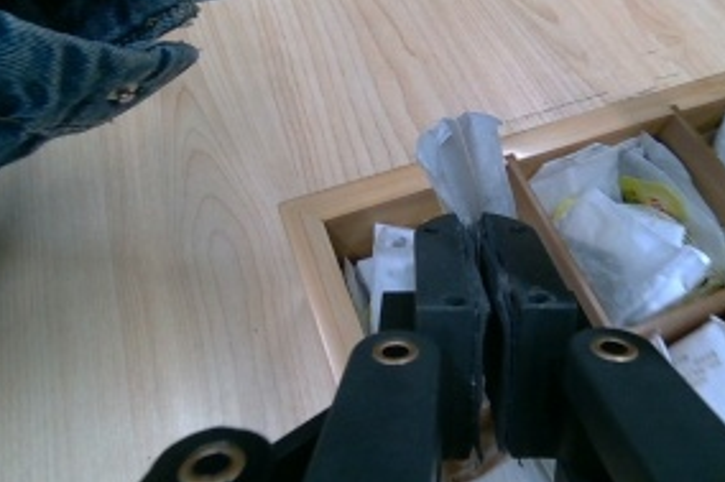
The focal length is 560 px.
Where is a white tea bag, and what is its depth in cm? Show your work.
Position in the image: (463, 161)
Opposite edges: (453, 117), (474, 223)
Apparent span = √((474 − 453)² + (223 − 117)²) = 108 px
Real span ≈ 2.1 cm
Depth = focal length × real span ÷ apparent span = 560 × 2.1 ÷ 108 = 10.9 cm
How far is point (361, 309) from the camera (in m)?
0.177
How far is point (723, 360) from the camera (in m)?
0.167
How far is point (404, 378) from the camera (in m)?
0.065
